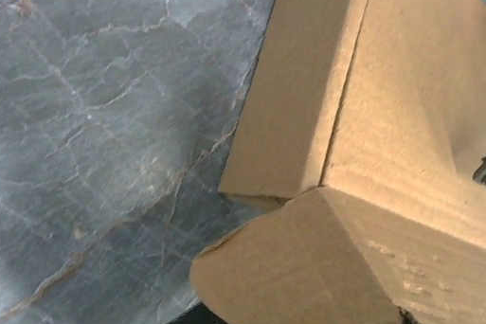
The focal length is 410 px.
Tell me how much farther the gripper must advance to line up with the box @ (398,91).
(A) 2.7cm
(B) 5.5cm
A
For the box @ (398,91), what's the left/right correction for the gripper?
(A) left by 3.1cm
(B) right by 3.1cm
B
